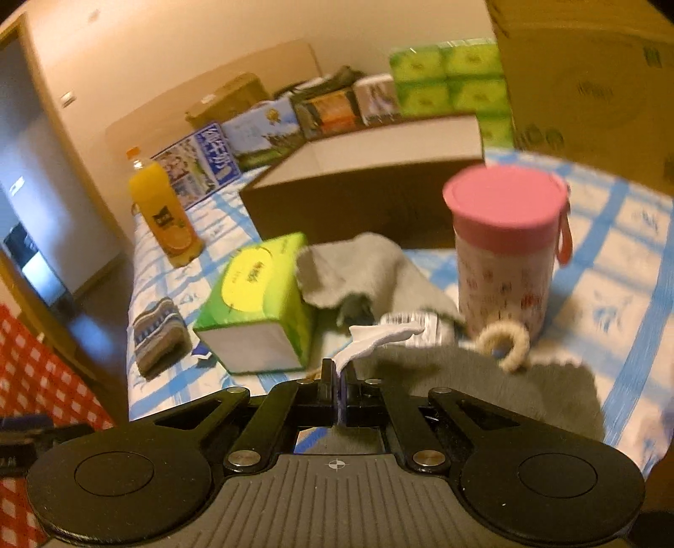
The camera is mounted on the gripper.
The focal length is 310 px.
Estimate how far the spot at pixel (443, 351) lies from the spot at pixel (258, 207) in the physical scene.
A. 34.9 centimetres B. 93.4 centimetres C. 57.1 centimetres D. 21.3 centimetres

A. 34.9 centimetres

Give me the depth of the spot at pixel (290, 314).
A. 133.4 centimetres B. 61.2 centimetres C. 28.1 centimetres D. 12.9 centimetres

C. 28.1 centimetres

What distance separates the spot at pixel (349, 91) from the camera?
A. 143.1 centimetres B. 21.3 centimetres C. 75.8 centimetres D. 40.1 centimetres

C. 75.8 centimetres

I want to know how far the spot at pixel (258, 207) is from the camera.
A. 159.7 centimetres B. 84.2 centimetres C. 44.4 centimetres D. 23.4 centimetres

C. 44.4 centimetres

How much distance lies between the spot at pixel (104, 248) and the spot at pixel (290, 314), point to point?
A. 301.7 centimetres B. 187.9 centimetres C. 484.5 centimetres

A. 301.7 centimetres

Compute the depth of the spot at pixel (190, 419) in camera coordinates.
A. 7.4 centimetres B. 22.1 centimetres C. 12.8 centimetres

A. 7.4 centimetres

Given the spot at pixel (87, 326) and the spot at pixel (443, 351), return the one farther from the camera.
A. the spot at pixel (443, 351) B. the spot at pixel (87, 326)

B. the spot at pixel (87, 326)

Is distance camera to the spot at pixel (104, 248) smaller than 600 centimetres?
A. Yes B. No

A. Yes

